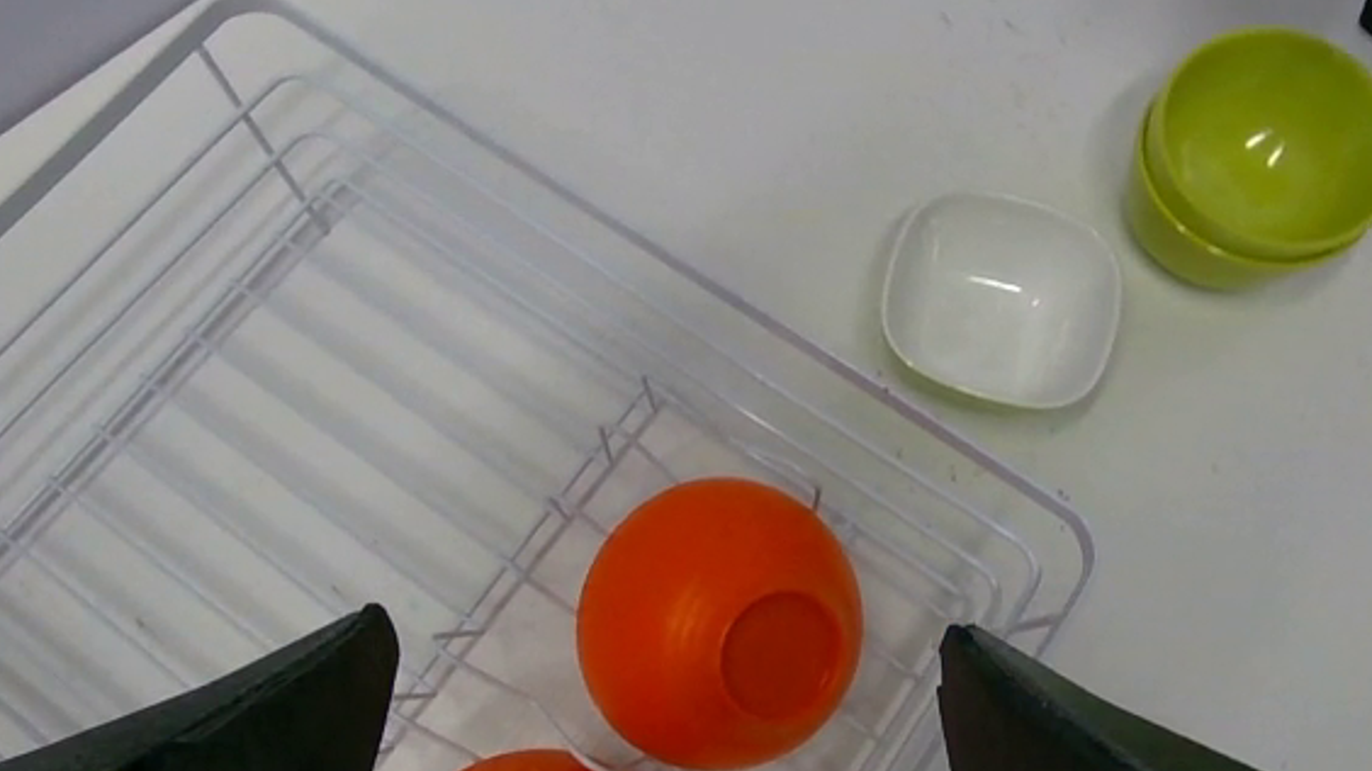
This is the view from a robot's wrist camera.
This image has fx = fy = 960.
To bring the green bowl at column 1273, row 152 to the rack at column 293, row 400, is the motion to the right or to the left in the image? left
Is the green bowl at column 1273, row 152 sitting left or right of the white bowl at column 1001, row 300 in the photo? right
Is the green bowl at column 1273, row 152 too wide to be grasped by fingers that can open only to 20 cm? no
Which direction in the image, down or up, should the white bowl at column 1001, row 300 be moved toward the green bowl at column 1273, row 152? up
